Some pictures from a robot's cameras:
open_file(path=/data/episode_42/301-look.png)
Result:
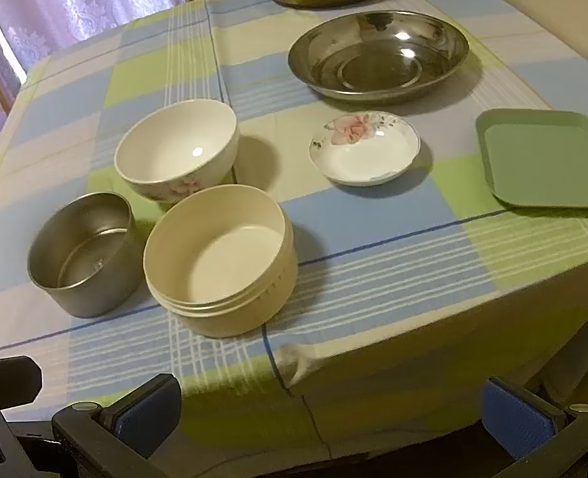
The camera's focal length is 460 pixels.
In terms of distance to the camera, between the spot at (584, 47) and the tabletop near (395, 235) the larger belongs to the spot at (584, 47).
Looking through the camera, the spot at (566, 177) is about 38 centimetres away.
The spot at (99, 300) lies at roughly 37 centimetres from the camera.
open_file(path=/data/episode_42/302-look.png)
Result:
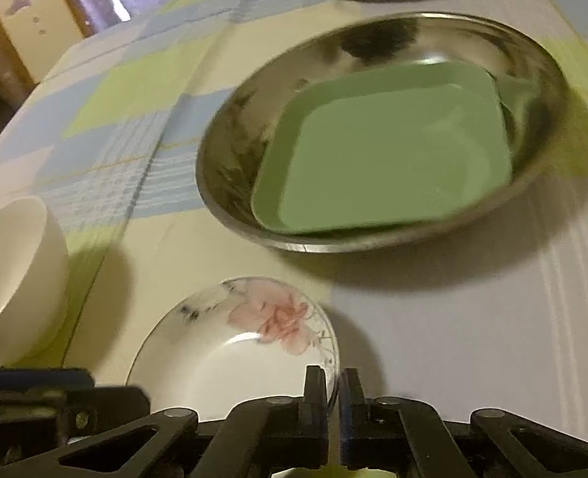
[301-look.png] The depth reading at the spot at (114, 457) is 7 centimetres.
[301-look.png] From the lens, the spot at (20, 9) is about 145 centimetres away.
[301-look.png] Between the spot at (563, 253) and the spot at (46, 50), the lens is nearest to the spot at (563, 253).
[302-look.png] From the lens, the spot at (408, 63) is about 30 centimetres away.
